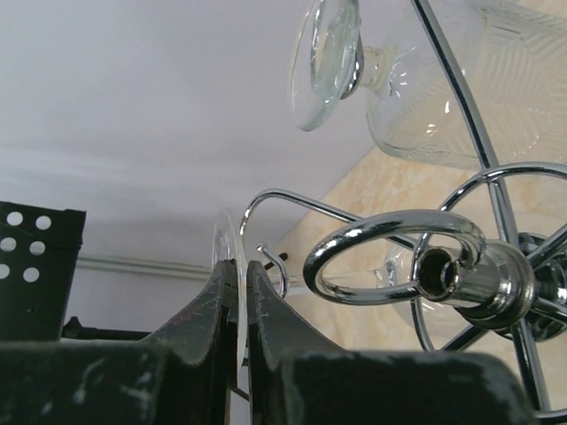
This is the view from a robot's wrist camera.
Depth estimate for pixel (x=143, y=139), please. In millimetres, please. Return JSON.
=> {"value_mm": 613}
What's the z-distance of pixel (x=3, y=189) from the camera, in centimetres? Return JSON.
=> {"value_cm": 67}
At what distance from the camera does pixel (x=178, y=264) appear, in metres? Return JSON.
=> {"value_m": 0.99}
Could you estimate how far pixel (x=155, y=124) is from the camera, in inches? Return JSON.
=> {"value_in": 23}
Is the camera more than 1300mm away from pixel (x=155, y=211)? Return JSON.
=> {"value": false}
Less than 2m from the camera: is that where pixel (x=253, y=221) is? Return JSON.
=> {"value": true}
